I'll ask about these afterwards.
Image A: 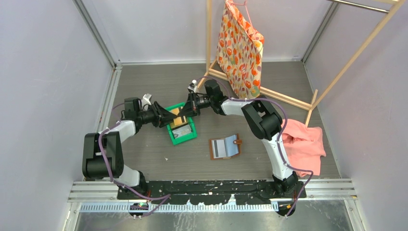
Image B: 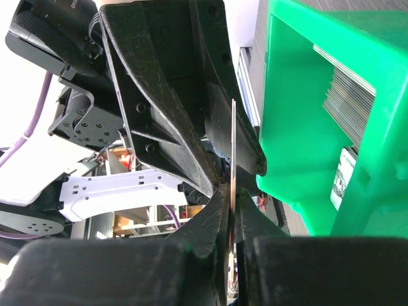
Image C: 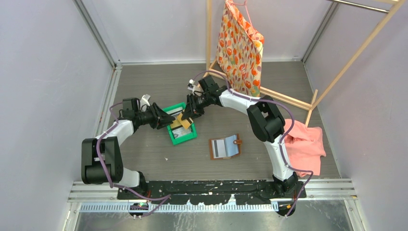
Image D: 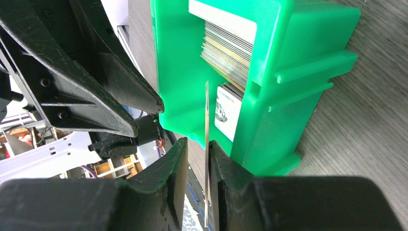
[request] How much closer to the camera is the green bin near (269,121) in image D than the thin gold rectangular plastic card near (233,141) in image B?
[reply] 4.4 cm.
